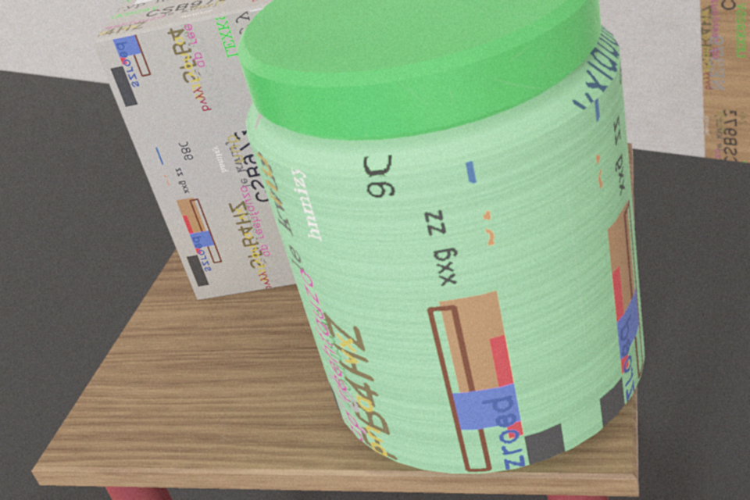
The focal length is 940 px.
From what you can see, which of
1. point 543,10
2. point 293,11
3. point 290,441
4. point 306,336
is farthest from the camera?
point 306,336

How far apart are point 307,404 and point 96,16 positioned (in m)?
4.035

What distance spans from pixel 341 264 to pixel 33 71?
3.665m

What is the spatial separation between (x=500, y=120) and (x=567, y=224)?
0.096ft

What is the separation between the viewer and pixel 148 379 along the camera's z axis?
29.9 cm

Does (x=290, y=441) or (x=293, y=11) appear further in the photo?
(x=290, y=441)

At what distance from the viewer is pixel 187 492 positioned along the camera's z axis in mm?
436

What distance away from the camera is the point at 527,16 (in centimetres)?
18.2

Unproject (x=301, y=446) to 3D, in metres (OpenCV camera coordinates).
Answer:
(-0.020, 0.054, 0.259)

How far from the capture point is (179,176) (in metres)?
0.302

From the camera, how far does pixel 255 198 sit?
1.002ft

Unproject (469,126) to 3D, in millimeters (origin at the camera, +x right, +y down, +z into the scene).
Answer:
(18, -24, 183)

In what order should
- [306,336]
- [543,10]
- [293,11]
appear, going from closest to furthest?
[543,10]
[293,11]
[306,336]

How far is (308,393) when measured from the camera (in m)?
0.277

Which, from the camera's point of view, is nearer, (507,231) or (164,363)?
(507,231)

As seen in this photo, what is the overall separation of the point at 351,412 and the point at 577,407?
0.190 feet

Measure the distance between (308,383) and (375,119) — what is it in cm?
12.0

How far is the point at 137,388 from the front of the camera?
0.297 metres

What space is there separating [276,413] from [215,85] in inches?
3.94

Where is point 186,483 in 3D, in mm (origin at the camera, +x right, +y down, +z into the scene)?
(-53, 66, 264)

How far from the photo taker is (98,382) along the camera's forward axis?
0.304m

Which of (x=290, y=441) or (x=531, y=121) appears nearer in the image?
(x=531, y=121)

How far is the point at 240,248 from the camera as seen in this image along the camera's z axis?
1.039 feet
